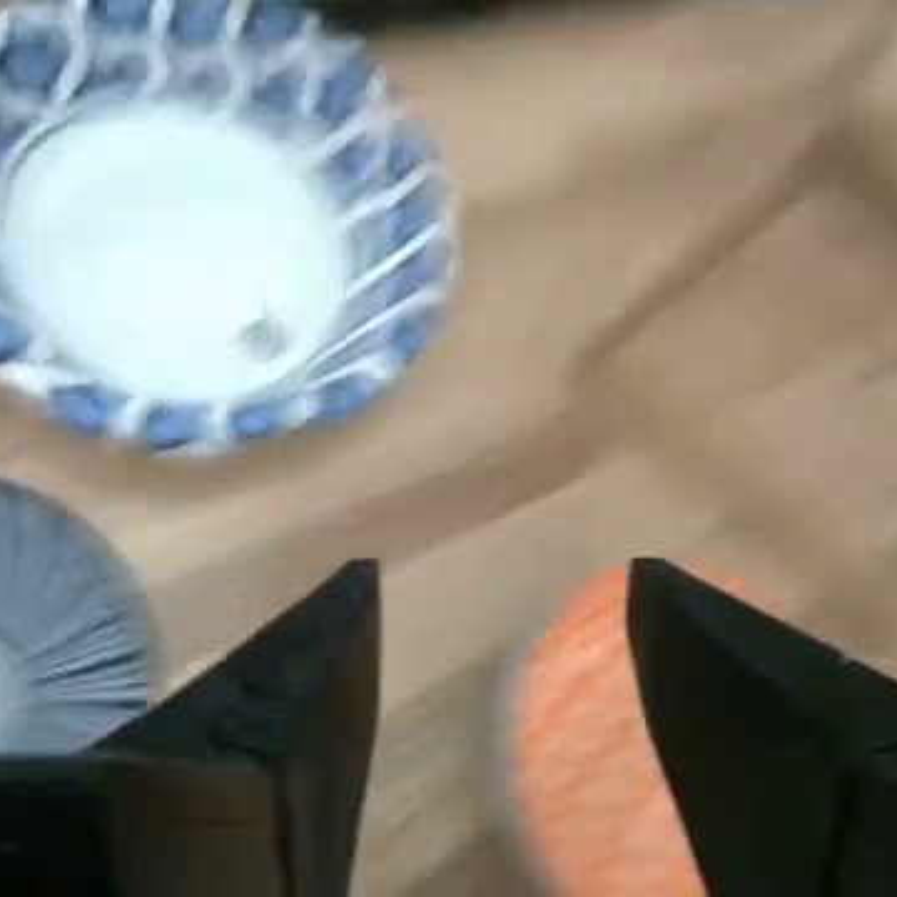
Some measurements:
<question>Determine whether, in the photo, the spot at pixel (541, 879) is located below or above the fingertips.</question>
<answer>Below</answer>
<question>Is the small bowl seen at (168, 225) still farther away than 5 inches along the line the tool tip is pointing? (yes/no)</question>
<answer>Yes</answer>
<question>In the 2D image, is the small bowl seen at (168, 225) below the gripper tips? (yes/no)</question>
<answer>No</answer>
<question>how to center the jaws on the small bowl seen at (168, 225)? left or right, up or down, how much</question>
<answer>Left 5 inches / up 1 inch</answer>
